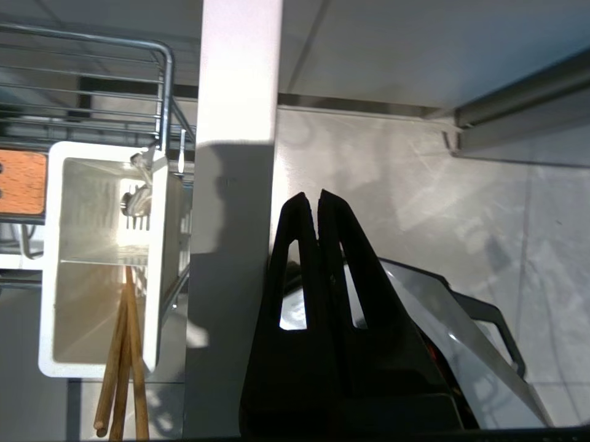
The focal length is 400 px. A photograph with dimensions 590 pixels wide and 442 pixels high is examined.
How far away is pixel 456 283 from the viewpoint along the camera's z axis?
919 millimetres

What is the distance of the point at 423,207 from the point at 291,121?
35.6 centimetres

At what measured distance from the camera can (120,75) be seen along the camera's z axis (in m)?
0.570

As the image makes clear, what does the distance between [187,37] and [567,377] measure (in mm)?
1082

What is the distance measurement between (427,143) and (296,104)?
33.8 cm

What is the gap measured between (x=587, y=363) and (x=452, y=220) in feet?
1.581

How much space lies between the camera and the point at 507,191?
918mm

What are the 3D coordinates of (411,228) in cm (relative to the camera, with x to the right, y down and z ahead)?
(26.3, 1.8, 90.5)

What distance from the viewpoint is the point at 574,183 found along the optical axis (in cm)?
93.6

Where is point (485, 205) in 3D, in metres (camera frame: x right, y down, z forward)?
(0.436, -0.034, 0.916)

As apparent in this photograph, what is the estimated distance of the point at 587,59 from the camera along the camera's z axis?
0.532 meters

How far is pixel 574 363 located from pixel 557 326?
0.097 meters

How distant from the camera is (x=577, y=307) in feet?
3.081

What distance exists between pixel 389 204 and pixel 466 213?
0.181m

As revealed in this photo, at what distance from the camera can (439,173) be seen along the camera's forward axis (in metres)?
0.911

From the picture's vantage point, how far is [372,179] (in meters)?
0.905

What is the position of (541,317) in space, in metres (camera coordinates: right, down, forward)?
(0.582, 0.228, 0.939)

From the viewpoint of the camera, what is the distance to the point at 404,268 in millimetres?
647
